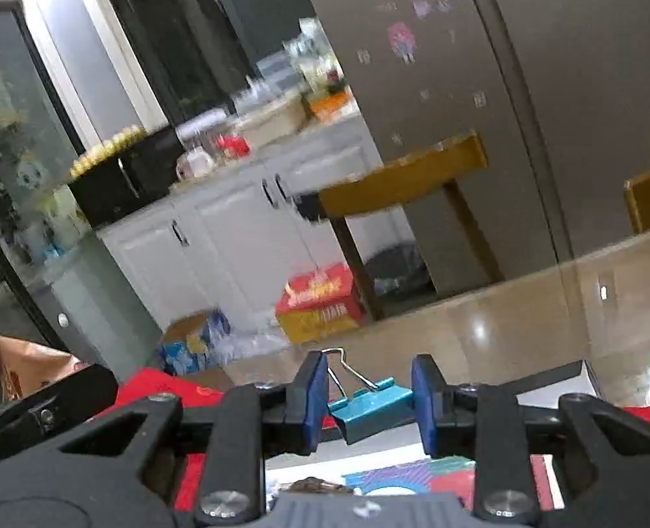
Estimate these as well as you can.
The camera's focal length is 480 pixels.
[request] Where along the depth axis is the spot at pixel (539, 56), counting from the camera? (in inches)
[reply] Estimated at 44.1 in.
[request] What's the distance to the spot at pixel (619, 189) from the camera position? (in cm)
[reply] Somewhere near 124.6 cm.
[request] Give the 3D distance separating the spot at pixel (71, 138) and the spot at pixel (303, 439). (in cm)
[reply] Roughly 259.9 cm in a straight line.
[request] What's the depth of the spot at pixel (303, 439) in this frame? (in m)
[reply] About 0.097 m from the camera.
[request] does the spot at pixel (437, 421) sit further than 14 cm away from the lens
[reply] no
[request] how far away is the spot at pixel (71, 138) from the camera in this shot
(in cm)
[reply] 222.7 cm from the camera.
